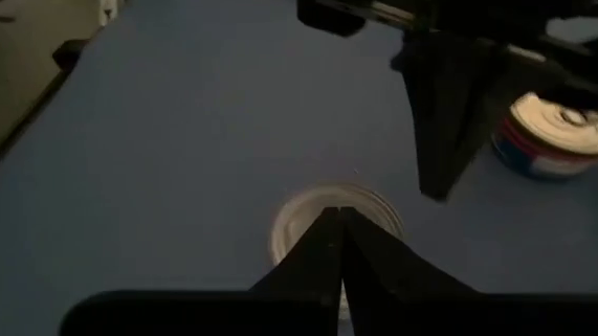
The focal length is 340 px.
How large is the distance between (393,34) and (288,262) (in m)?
0.41

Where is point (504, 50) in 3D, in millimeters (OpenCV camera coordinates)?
(94, -53, 151)

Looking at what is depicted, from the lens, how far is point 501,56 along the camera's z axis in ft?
0.49

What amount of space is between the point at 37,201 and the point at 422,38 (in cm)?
29.7

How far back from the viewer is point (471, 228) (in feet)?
0.83

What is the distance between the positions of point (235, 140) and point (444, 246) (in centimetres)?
19.1

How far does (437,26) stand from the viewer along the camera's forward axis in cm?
15.6

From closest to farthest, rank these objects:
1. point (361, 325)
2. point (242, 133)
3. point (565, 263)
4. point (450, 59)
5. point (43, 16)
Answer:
point (361, 325) → point (450, 59) → point (565, 263) → point (242, 133) → point (43, 16)

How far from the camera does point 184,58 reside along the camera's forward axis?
374mm

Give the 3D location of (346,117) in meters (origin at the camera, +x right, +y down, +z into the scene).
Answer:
(0.045, -0.048, 0.322)

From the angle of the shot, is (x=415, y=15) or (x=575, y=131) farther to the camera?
(x=575, y=131)

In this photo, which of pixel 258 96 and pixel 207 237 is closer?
pixel 207 237

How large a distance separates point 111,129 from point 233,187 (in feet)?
0.44

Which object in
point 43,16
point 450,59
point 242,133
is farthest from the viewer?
point 43,16

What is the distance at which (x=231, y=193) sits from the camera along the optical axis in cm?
27.0

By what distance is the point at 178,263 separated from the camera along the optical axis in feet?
0.78

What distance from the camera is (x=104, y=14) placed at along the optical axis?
420 millimetres

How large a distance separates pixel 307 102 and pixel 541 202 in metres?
0.22

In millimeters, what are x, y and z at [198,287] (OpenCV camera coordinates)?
(-66, 79, 226)

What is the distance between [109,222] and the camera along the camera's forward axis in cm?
25.4

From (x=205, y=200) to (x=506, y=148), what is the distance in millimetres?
251

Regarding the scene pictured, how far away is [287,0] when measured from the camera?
1.513 feet
